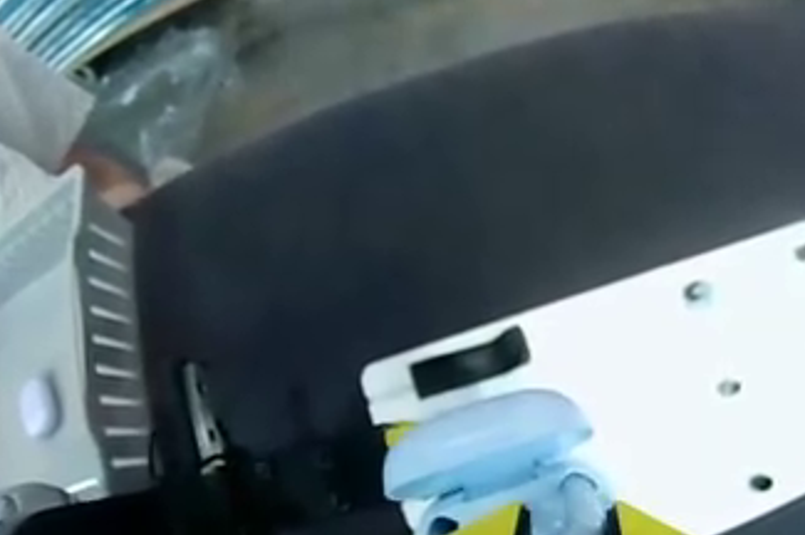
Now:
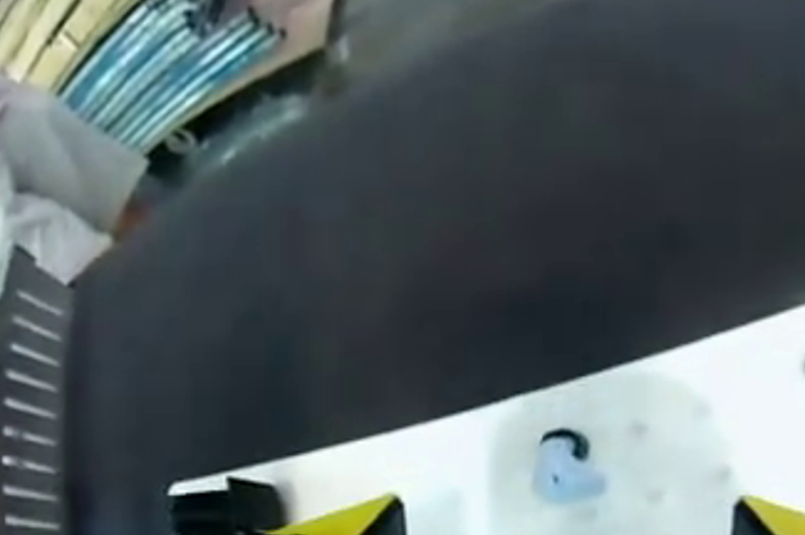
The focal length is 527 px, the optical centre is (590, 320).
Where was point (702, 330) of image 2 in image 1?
[745, 236]
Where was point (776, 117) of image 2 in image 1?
[771, 126]
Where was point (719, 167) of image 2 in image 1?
[745, 152]
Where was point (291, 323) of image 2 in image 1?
[477, 229]
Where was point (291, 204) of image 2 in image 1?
[450, 143]
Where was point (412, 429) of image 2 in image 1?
[602, 289]
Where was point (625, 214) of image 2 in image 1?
[700, 173]
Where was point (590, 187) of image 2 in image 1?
[680, 156]
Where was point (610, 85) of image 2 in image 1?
[681, 94]
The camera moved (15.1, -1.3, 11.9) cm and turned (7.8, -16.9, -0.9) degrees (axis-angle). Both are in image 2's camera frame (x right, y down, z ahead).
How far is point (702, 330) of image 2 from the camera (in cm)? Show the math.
Same point in image 1: (745, 236)
Lens distortion: small
Corrected for the turn = (745, 236) rotated by (-7.8, 16.9, 0.9) degrees = (934, 306)
Disparity in x = 934 - 702 = 232 px
Pixels from centre = 934 - 590 = 344 px
Depth = (focal length * move right - pixels from centre * move ahead) / disparity = (527 * 15.1 - 344 * 11.9) / 232 = (7957.7 - 4093.6) / 232 = 3864.1 / 232 = 16.7 cm
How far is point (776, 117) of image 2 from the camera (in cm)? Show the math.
Same point in image 1: (771, 126)
Lens distortion: too large to triangulate
Estimated depth: about 17.8 cm
